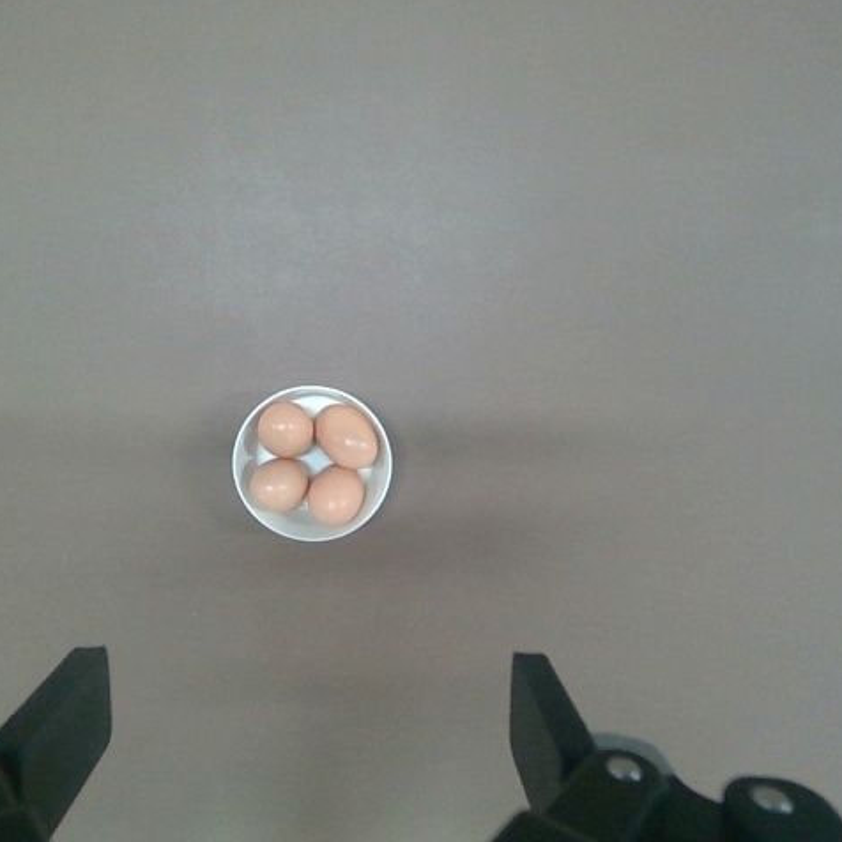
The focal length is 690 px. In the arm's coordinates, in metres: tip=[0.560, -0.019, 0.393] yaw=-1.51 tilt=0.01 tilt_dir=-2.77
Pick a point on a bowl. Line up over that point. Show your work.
Bowl: at (313, 462)
Spot straight below the gripper: (341, 443)
Error right in the picture ≈ -0.023 m
Error up in the picture ≈ -0.020 m
Picture right, in the arm's axes = (cos(yaw), sin(yaw)) = (cos(-1.51), sin(-1.51)) = (0.061, -0.998)
Picture up, in the arm's axes = (-sin(yaw), cos(yaw)) = (0.998, 0.061)
Move = error right * picture right + error up * picture up = -0.023 * (0.061, -0.998) + (-0.020) * (0.998, 0.061) = (-0.021, 0.022) m
Goal = tip + move = (0.560, -0.019) + (-0.021, 0.022) = (0.539, 0.003) m
Length of the move = sqrt((-0.021)^2 + 0.022^2) = 0.030 m
Lined up before the move (within 0.02 m)? 0.030 >= 0.02, so no
